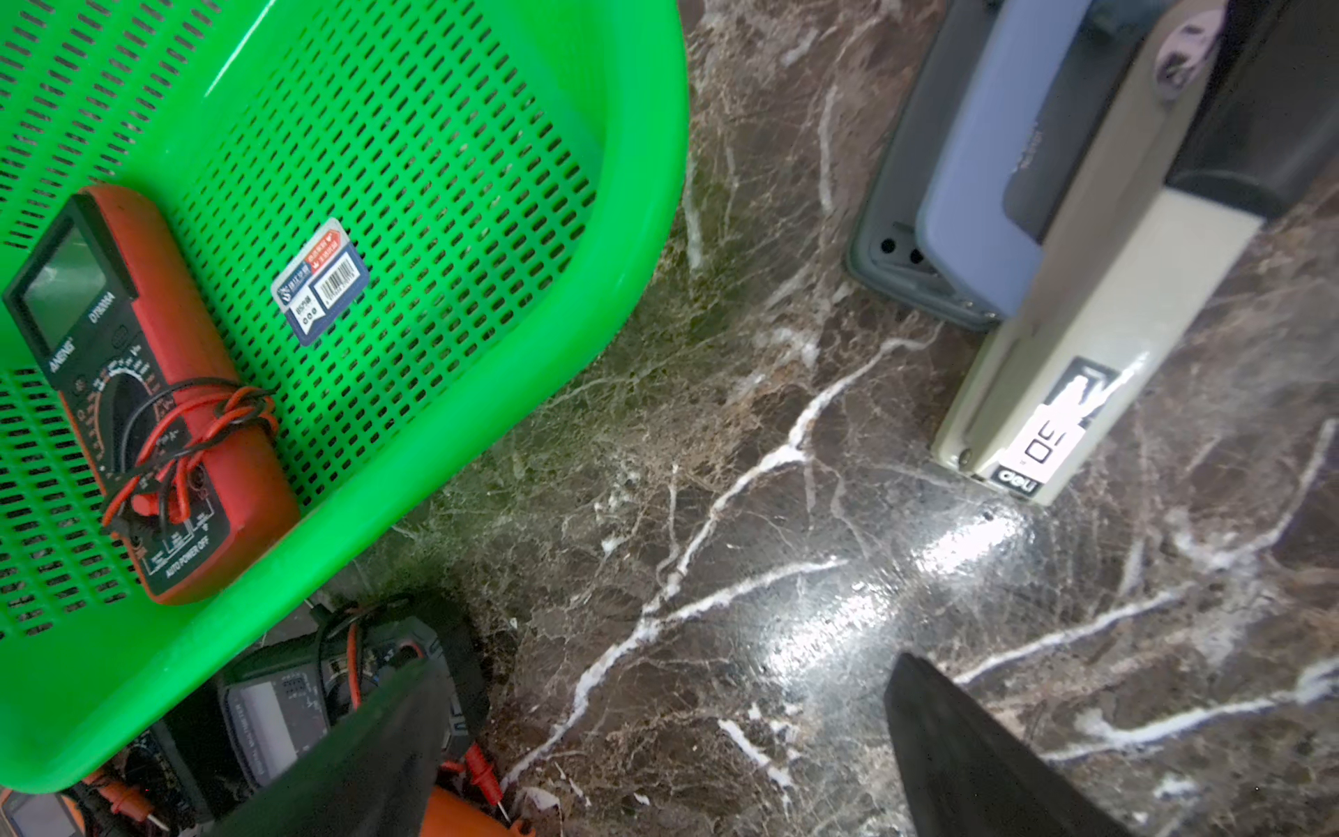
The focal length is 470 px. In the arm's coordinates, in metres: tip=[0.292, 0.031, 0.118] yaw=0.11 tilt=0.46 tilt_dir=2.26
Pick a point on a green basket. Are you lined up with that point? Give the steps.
Green basket: at (481, 129)
Where the gripper would land: (735, 525)
Offset right in the image ≈ -0.110 m
Offset up in the image ≈ 0.158 m
Image right, in the arm's axes = (cos(yaw), sin(yaw)) = (cos(0.11), sin(0.11)) = (0.994, 0.110)
Image up, in the arm's axes = (-sin(yaw), cos(yaw)) = (-0.110, 0.994)
Move = offset right · image right + offset up · image up = -0.110 · (0.994, 0.110) + 0.158 · (-0.110, 0.994) = (-0.127, 0.145) m
New position = tip + move = (0.292, 0.031) + (-0.127, 0.145) = (0.165, 0.176) m
Distance to move = √((-0.127)² + 0.145²) = 0.193 m
Lined up (within 0.02 m)? 0.193 ≥ 0.02, so no
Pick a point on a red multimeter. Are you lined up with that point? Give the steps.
Red multimeter: at (160, 440)
Where the gripper would land: (735, 525)
Offset right in the image ≈ -0.255 m
Offset up in the image ≈ 0.031 m
Image right, in the arm's axes = (cos(yaw), sin(yaw)) = (cos(0.11), sin(0.11)) = (0.994, 0.110)
Image up, in the arm's axes = (-sin(yaw), cos(yaw)) = (-0.110, 0.994)
Move = offset right · image right + offset up · image up = -0.255 · (0.994, 0.110) + 0.031 · (-0.110, 0.994) = (-0.257, 0.003) m
New position = tip + move = (0.292, 0.031) + (-0.257, 0.003) = (0.035, 0.034) m
Distance to move = √((-0.257)² + 0.003²) = 0.257 m
Lined up (within 0.02 m)? 0.257 ≥ 0.02, so no
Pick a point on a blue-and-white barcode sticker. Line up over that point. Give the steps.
Blue-and-white barcode sticker: at (318, 286)
Where the gripper would land: (735, 525)
Offset right in the image ≈ -0.202 m
Offset up in the image ≈ 0.099 m
Image right, in the arm's axes = (cos(yaw), sin(yaw)) = (cos(0.11), sin(0.11)) = (0.994, 0.110)
Image up, in the arm's axes = (-sin(yaw), cos(yaw)) = (-0.110, 0.994)
Move = offset right · image right + offset up · image up = -0.202 · (0.994, 0.110) + 0.099 · (-0.110, 0.994) = (-0.212, 0.076) m
New position = tip + move = (0.292, 0.031) + (-0.212, 0.076) = (0.080, 0.107) m
Distance to move = √((-0.212)² + 0.076²) = 0.225 m
Lined up already (within 0.02 m)? 0.225 ≥ 0.02, so no
